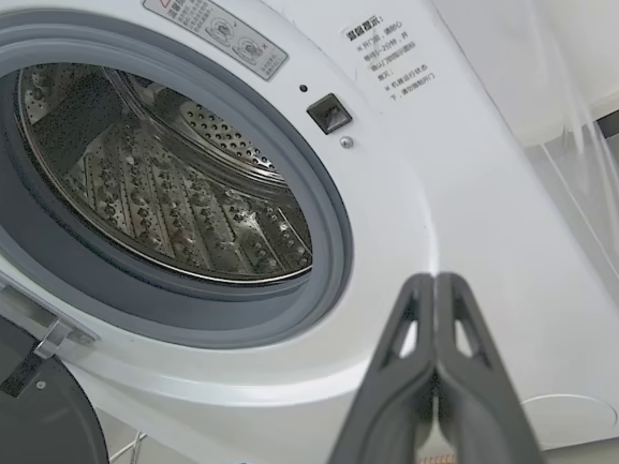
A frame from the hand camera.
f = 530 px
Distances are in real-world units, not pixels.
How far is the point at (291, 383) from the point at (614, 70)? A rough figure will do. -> 73 cm
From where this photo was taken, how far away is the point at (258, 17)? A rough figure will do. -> 33 cm
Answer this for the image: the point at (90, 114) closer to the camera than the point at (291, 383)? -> Nope
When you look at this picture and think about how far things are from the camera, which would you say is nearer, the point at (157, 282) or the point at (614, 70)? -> The point at (157, 282)
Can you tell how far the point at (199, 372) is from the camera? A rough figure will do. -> 63 cm
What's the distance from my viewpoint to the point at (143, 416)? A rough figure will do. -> 70 cm
